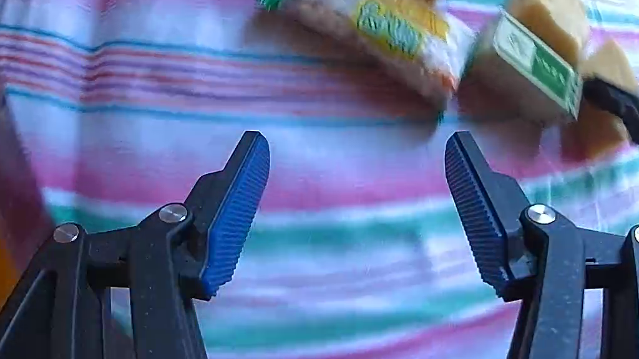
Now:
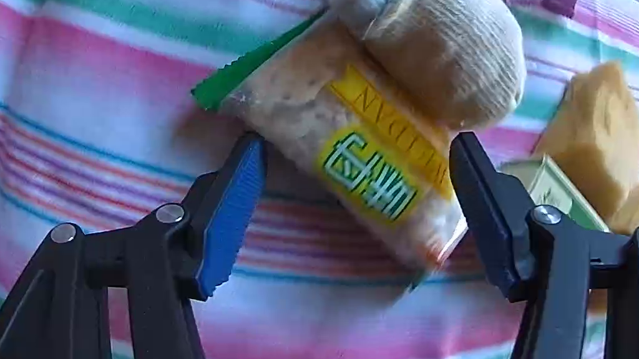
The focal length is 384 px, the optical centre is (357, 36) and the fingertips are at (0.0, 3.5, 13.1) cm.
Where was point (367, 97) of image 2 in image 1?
out of view
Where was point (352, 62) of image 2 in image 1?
out of view
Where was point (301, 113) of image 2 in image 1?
out of view
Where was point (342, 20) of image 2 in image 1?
out of view
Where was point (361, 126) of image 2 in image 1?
out of view
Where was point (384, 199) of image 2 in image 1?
[402, 41]
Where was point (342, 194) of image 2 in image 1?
[372, 42]
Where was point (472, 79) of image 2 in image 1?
out of view
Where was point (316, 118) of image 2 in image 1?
out of view
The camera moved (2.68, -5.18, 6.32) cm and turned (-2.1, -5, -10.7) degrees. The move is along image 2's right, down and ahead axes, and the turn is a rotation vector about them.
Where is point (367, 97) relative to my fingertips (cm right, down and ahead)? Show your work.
In image 1: out of view, so can't triangulate
Depth by eye: about 12.0 cm
Right of the camera = (x - centre x) * depth / focal length = (367 - 357) * 12.0 / 384 = 0.3 cm
Down from the camera = (y - centre y) * depth / focal length = (97 - 36) * 12.0 / 384 = 1.9 cm
From the fingertips = (right, down, depth) - fingertips = (0.3, 1.9, 12.0) - (0.0, 3.5, 13.1) = (0.3, -1.6, -1.1) cm
Between the fingers? maybe
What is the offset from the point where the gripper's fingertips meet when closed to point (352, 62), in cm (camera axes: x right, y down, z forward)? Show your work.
In image 1: out of view, so can't triangulate
Depth by eye: about 12.2 cm
Right of the camera = (x - centre x) * depth / focal length = (352 - 357) * 12.2 / 384 = -0.2 cm
Down from the camera = (y - centre y) * depth / focal length = (62 - 36) * 12.2 / 384 = 0.8 cm
From the fingertips = (right, down, depth) - fingertips = (-0.2, 0.8, 12.2) - (0.0, 3.5, 13.1) = (-0.2, -2.7, -0.9) cm
Between the fingers? no
